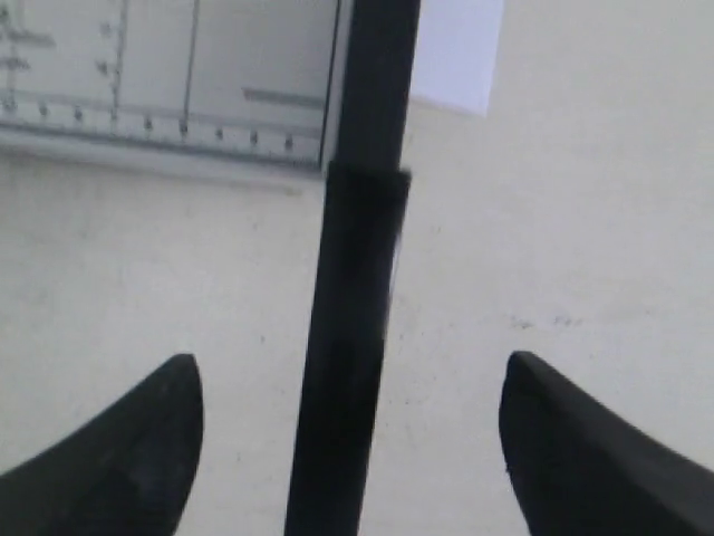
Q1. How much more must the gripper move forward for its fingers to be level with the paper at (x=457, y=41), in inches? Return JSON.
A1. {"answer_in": 4.0}

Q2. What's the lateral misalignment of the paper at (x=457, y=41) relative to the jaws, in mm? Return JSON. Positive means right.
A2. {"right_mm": 37}

